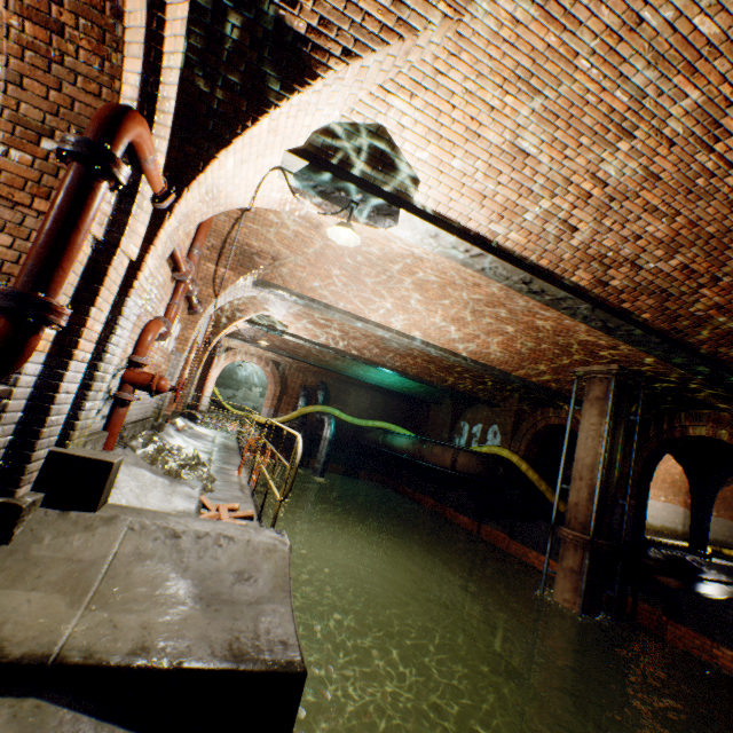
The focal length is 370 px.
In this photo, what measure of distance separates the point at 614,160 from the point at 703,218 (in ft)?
4.54

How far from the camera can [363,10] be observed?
9.41ft

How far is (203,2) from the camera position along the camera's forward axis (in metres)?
2.90

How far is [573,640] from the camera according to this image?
8.42 metres

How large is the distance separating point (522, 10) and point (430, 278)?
4633mm

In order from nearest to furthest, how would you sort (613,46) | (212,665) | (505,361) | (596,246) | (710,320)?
(212,665) → (613,46) → (596,246) → (710,320) → (505,361)

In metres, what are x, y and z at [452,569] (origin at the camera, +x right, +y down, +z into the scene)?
(3.61, 8.48, 15.30)

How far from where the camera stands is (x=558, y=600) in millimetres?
8898

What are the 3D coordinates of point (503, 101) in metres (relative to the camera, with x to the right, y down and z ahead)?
(1.25, -2.42, 3.35)

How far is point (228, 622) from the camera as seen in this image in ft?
8.81

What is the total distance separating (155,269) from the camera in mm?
3867

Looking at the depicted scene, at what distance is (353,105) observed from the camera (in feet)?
12.0

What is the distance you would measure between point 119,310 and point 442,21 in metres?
3.68

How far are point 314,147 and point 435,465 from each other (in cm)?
1430

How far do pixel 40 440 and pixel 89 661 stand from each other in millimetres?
1685

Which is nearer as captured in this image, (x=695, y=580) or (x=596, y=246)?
(x=596, y=246)

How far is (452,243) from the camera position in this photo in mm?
4988

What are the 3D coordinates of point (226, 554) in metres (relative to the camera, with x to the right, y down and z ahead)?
(-1.26, 1.69, 3.29)

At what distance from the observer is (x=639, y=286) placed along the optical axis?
5305mm

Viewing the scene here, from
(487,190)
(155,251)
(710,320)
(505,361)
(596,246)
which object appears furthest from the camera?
(505,361)

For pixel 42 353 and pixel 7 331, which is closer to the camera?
pixel 7 331

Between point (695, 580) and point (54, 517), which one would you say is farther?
point (695, 580)

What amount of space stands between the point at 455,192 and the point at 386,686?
42.9 feet
